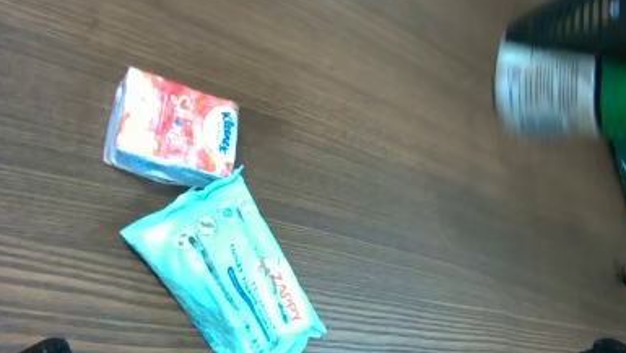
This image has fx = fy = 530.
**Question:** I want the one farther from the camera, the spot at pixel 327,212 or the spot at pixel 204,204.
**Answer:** The spot at pixel 327,212

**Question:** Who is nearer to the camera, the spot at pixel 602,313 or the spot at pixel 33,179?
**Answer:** The spot at pixel 33,179

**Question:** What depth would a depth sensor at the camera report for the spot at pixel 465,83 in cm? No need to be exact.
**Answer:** 57 centimeters

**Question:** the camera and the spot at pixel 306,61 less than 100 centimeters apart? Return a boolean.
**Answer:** True

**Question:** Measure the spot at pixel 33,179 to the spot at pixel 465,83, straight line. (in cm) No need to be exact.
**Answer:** 44 centimeters

